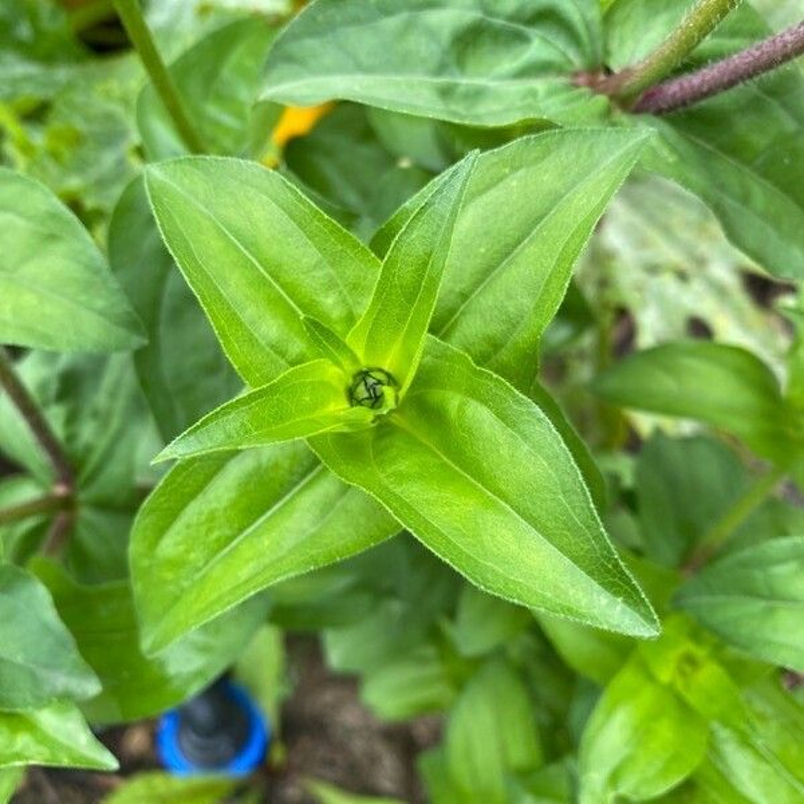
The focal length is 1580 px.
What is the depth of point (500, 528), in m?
0.317
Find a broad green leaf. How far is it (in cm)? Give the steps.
Location: (493, 493)
Edges: (397, 410), (651, 635)
Size in the image = √((651 − 397)² + (635 − 410)²) = 339 px
Actual size ≈ 6.8 cm
Depth = focal length × actual size / size in the image = 1580 × 6.8 / 339 = 31.7 cm
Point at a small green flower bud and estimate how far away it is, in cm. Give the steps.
Location: (374, 390)
Edges: (350, 386), (397, 394)
Size in the image = √((397 − 350)² + (394 − 386)²) = 48 px
Actual size ≈ 1.0 cm
Depth = focal length × actual size / size in the image = 1580 × 1.0 / 48 = 32.9 cm
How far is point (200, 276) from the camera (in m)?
0.331
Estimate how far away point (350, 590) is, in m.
0.477
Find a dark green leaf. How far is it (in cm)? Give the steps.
Location: (704, 390)
Edges: (610, 369), (787, 414)
Size in the image = √((787 − 610)² + (414 − 369)²) = 183 px
Actual size ≈ 5.1 cm
Depth = focal length × actual size / size in the image = 1580 × 5.1 / 183 = 44.0 cm
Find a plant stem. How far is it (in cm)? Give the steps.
Location: (734, 517)
Edges: (686, 568), (780, 468)
Size in the image = √((780 − 686)² + (568 − 468)²) = 137 px
Actual size ≈ 3.9 cm
Depth = focal length × actual size / size in the image = 1580 × 3.9 / 137 = 45.0 cm
